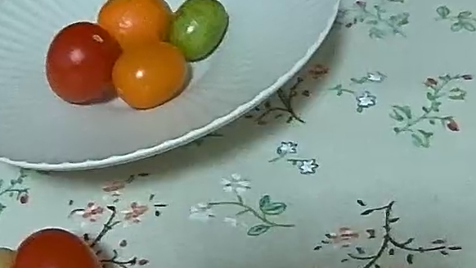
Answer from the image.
1. Is the orange fruit at pixel [151, 72] too wide for fingers limited to a 5 cm opening? Format: JSON
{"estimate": false}
2. To be placed on the orange fruit at pixel [151, 72], does the green tomato at pixel [201, 20] have to go down or up in the frame? Format: JSON
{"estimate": "down"}
3. which direction does the orange fruit at pixel [151, 72] have to move sideways to be centered in the pic? Format: JSON
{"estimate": "right"}
